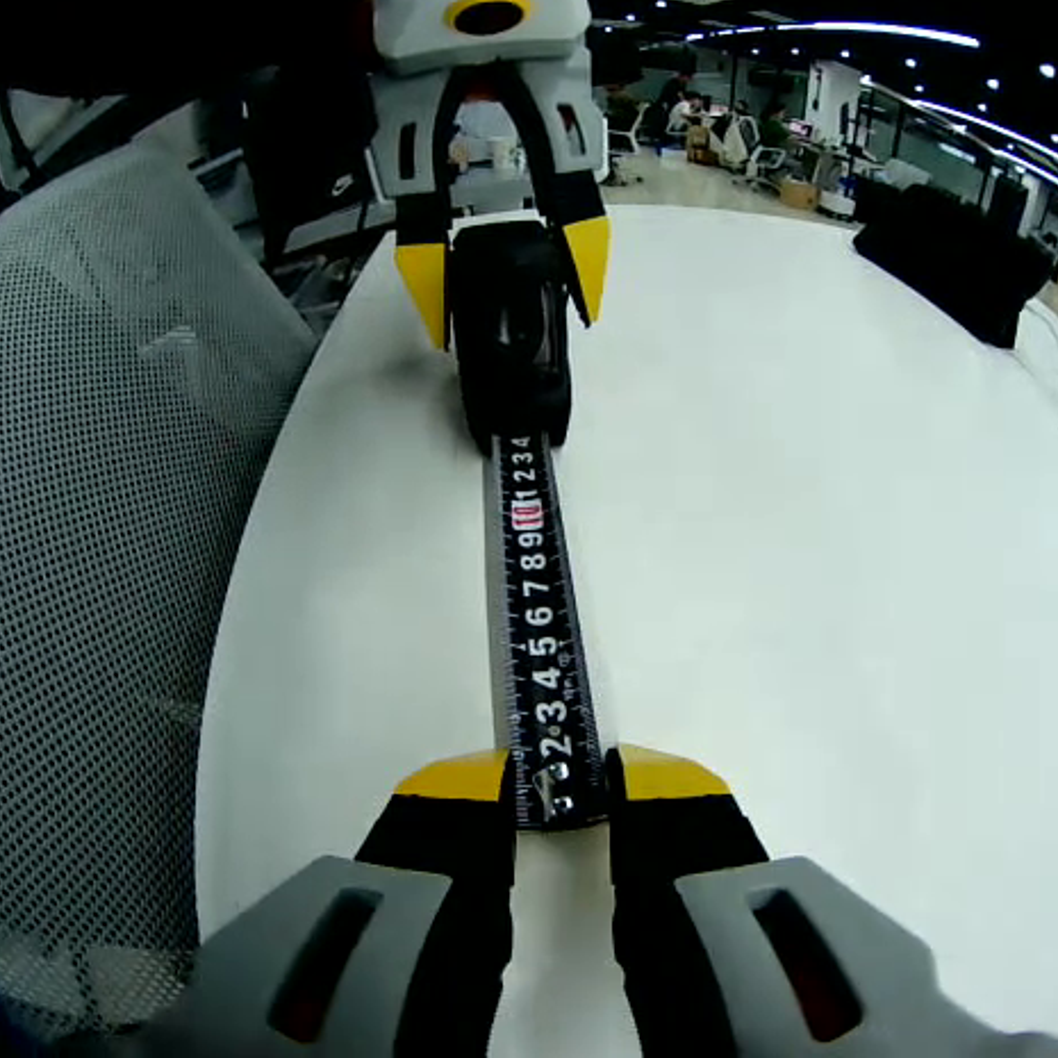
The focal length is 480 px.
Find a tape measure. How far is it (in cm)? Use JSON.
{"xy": [533, 597], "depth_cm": 14.7}
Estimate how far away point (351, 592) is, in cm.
16.4
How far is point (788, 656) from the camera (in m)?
0.14
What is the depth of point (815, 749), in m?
0.12
